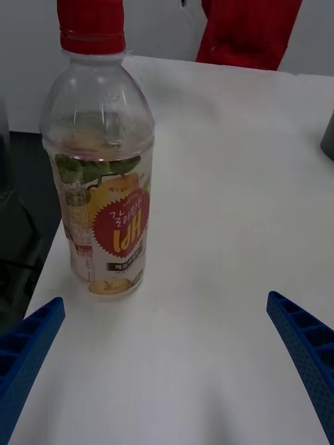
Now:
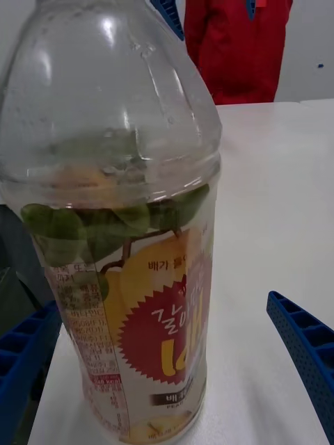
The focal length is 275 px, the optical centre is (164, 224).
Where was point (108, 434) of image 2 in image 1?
[82, 287]
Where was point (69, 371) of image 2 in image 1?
[61, 257]
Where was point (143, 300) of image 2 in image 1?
[106, 206]
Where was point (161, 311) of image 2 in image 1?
[114, 213]
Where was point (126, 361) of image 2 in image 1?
[95, 238]
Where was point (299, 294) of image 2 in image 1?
[224, 236]
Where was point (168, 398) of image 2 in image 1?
[116, 266]
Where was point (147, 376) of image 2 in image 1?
[106, 250]
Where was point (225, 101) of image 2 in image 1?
[231, 60]
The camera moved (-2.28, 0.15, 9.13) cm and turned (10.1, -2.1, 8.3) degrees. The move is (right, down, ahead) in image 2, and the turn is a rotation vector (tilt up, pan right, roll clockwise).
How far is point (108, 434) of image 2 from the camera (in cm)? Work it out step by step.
Same point in image 1: (82, 287)
Lens distortion: too large to triangulate
Depth by eye ~ 13.1 cm
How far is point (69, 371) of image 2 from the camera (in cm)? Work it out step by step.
Same point in image 1: (61, 257)
Lens distortion: small
Corrected for the turn = (61, 257) rotated by (-10.1, 2.1, -8.3) degrees = (78, 321)
Parallax in y = 321 - 371 = -50 px
Pixels from centre = 321 - 224 = 97 px
Depth = (focal length * move down - pixels from centre * move ahead) / parallax = (275 * 0.15 - 97 * 9.13) / (-50) = (41.25 - 885.61) / (-50) = -844.36 / (-50) = 16.9 cm
